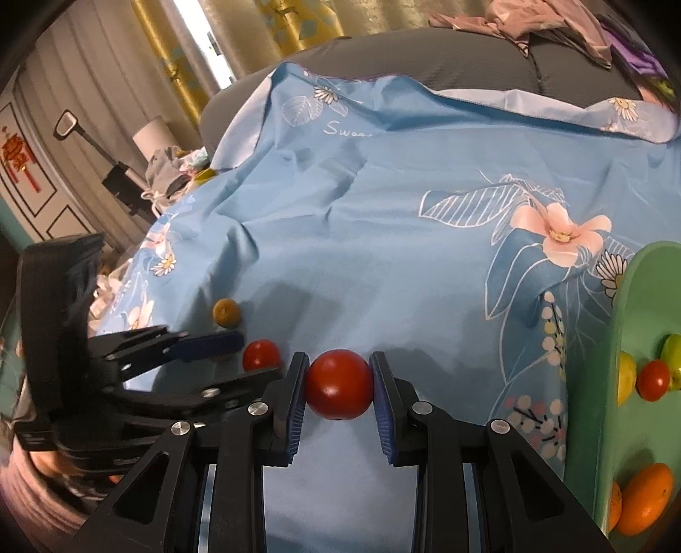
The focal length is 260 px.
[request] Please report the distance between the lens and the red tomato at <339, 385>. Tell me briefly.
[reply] I'd estimate 99 mm.
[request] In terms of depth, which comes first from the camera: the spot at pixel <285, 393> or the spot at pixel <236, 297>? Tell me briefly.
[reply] The spot at pixel <285, 393> is the nearer one.
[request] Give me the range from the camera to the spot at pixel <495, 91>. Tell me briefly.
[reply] Estimated at 279 mm.
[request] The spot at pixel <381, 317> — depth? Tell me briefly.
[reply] Estimated at 185 mm.
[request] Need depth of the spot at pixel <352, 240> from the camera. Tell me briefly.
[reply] The camera is 231 mm from the spot at pixel <352, 240>.
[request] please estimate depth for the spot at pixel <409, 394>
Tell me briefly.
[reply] The spot at pixel <409, 394> sits about 88 mm away.
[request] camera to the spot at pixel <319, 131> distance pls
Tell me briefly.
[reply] About 416 mm.
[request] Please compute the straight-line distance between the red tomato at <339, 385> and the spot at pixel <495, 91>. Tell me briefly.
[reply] About 483 mm apart.
